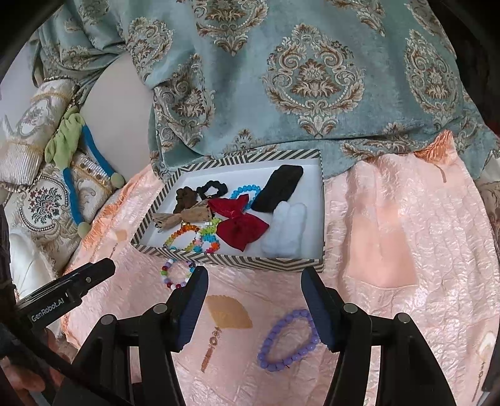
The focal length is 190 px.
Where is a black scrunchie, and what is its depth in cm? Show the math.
Position in the image: (282, 184)
Edge pixels: (267, 181), (290, 197)
Size in pixels = sqrt((290 - 267)**2 + (197 - 181)**2) = 28 px
True size ~ 4.8 cm
Depth = focal length * true size / size in pixels = 190 * 4.8 / 28 = 32.6 cm
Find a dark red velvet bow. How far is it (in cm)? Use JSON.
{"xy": [242, 229], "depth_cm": 27.7}
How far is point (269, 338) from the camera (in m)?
0.183
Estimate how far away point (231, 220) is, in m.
0.282
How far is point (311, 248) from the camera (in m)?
0.240
